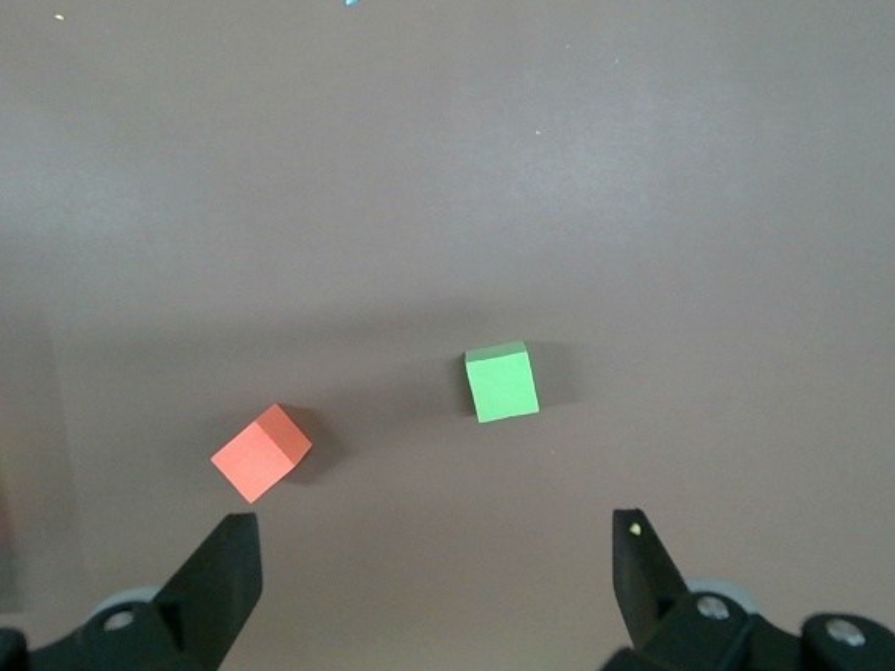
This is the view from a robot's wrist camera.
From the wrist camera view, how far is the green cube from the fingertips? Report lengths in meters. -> About 0.403 metres from the green cube.
